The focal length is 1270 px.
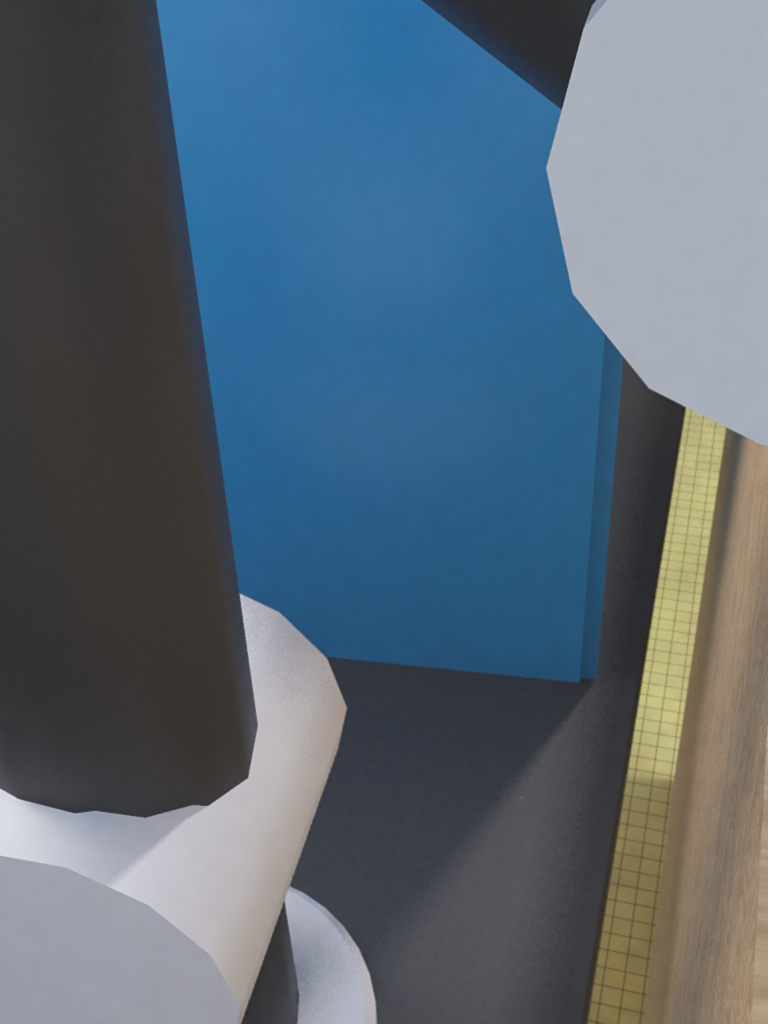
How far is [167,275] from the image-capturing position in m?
0.273

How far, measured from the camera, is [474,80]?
1.560ft

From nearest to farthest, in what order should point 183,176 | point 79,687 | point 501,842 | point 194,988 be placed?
point 79,687 < point 194,988 < point 183,176 < point 501,842

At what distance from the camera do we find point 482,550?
617 mm

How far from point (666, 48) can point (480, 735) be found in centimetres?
47.6

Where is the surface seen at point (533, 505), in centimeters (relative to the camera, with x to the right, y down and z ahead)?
(7.0, -0.3, 59.4)

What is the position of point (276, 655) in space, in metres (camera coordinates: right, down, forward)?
(-0.035, 0.046, 0.408)

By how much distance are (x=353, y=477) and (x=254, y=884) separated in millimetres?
269

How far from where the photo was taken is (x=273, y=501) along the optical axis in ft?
2.042

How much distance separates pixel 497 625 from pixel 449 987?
0.186 metres

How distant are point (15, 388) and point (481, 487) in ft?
1.162

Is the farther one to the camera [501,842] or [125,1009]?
[501,842]

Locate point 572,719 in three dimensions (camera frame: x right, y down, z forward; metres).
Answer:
(0.095, 0.105, 0.640)

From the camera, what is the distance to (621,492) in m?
0.785

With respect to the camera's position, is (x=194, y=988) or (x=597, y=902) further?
(x=597, y=902)

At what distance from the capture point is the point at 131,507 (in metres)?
0.290

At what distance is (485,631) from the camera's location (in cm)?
65.0

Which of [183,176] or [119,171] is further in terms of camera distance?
[183,176]

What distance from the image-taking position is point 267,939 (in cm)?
38.2

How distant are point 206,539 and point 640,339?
0.438ft

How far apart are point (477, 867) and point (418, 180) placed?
0.991 feet

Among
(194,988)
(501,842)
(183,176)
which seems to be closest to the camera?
(194,988)

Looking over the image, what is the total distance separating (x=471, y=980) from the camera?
0.529 metres
